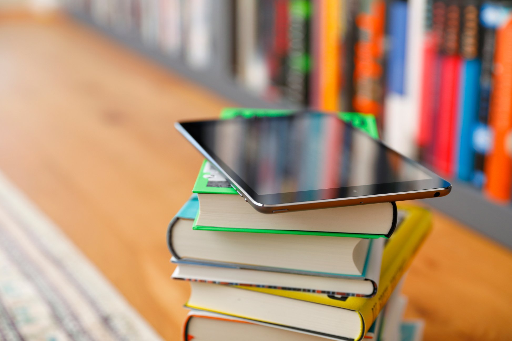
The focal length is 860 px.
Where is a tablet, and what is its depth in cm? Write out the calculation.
Pixel: (308, 162)
Edges: (175, 125), (449, 187)
Size in the image = sqrt((449 - 175)**2 + (187 - 125)**2) = 281 px
True size ~ 20.1 cm
Depth = focal length * true size / size in the image = 860 * 20.1 / 281 = 61.5 cm
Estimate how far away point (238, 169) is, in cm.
60.6
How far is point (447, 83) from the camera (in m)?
0.939
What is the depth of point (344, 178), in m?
0.599
